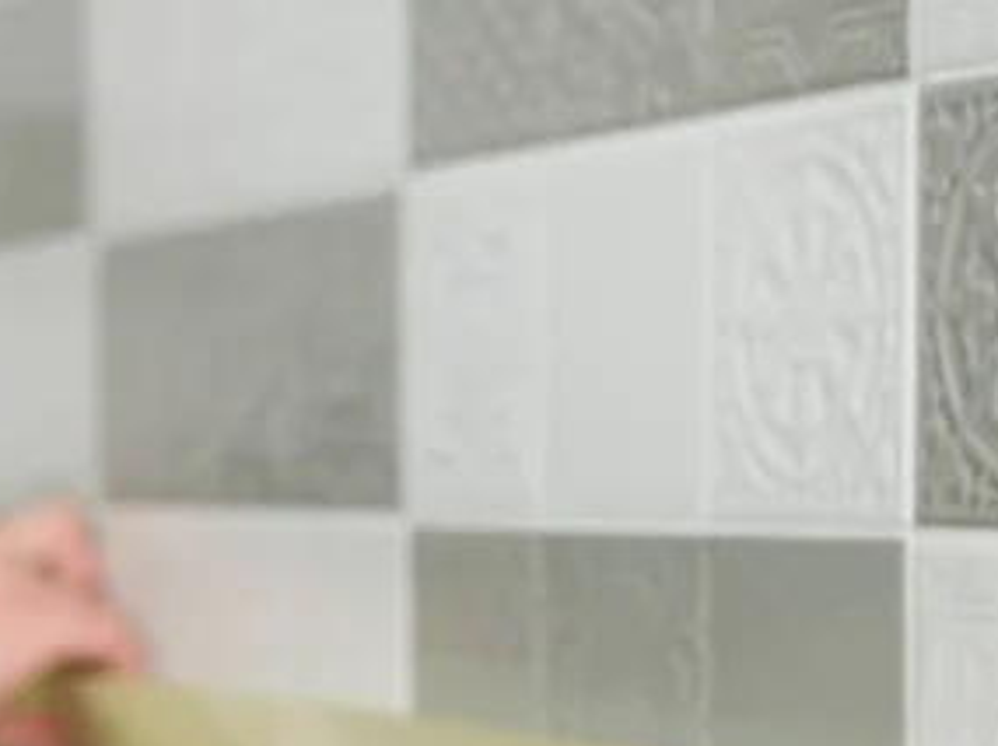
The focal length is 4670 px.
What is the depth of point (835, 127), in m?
1.116
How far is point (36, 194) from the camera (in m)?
1.607
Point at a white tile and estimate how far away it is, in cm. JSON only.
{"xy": [814, 313], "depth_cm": 112.6}
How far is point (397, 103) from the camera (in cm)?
131.9
